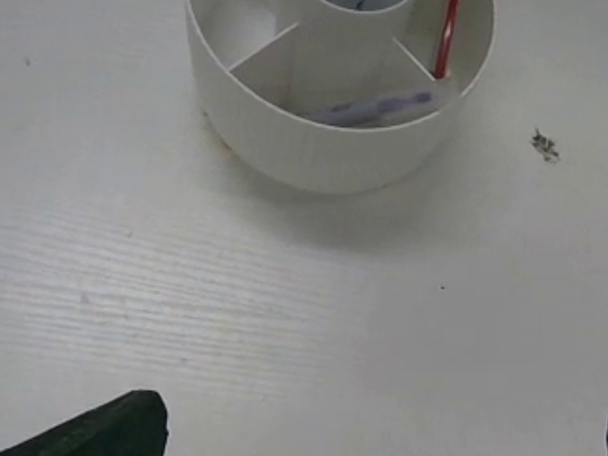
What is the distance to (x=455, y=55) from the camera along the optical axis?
1.253 feet

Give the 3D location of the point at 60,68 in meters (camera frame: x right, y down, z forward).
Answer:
(-0.131, -0.085, 0.438)

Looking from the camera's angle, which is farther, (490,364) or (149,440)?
(490,364)

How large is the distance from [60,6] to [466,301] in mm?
283

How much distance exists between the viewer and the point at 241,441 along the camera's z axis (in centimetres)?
36.7

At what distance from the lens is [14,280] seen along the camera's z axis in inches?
15.34

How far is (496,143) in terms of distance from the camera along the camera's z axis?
0.448 m

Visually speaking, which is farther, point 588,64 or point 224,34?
point 588,64

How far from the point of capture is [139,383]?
375 mm

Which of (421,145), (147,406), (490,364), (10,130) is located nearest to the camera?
(147,406)

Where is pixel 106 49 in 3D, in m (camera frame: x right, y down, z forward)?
(-0.109, -0.098, 0.445)

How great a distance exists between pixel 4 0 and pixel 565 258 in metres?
0.350

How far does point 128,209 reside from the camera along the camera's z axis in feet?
1.344

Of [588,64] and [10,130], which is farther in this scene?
[588,64]

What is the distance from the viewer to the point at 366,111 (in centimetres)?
35.7

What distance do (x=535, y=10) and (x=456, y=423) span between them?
28.1 centimetres

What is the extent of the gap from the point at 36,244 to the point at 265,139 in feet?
0.435

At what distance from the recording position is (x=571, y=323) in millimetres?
408

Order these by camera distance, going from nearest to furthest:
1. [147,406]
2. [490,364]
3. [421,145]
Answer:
[147,406] < [421,145] < [490,364]

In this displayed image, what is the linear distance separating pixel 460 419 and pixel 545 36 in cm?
26.1

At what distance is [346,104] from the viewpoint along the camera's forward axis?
0.365 meters

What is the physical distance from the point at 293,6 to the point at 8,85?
0.583 feet

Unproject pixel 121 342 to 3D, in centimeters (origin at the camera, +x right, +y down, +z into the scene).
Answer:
(-9.1, 5.9, 38.2)
